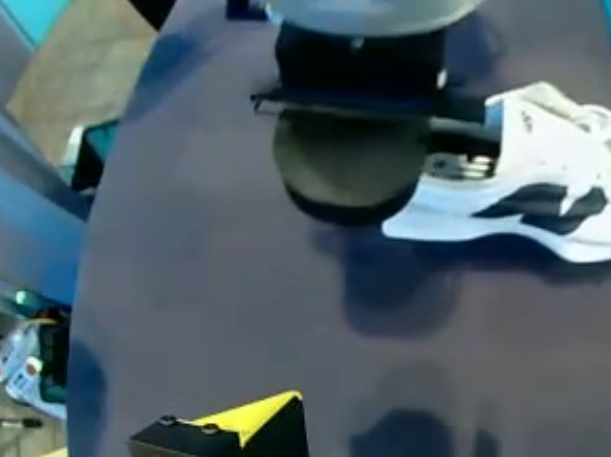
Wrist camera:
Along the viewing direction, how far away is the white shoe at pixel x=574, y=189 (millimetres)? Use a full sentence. The depth of the white shoe at pixel x=574, y=189 is 258 millimetres.
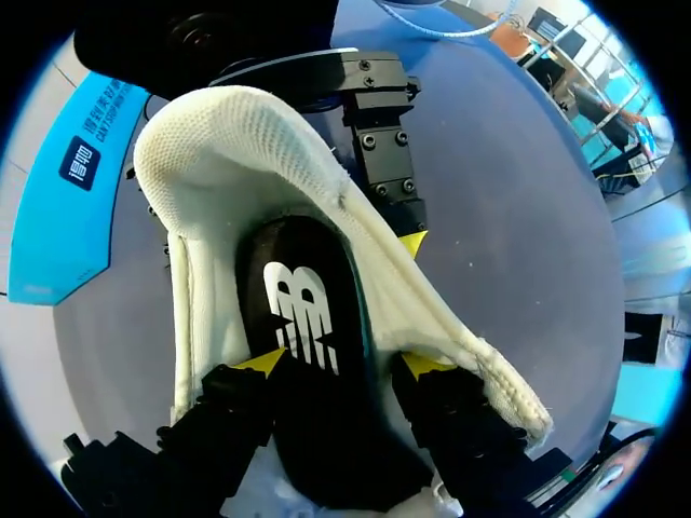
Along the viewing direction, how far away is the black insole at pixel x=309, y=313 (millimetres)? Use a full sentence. The depth of the black insole at pixel x=309, y=313 is 99 millimetres.
